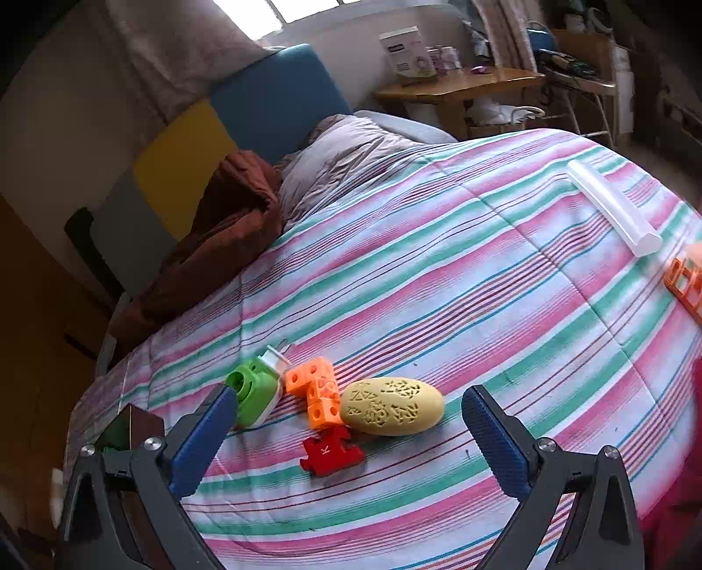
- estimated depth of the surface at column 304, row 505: 0.167 m
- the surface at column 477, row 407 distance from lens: 0.094 m
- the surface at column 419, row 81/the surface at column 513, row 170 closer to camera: the surface at column 513, row 170
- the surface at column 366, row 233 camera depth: 0.317 m
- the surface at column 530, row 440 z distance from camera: 0.065 m
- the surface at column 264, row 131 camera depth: 0.689 m
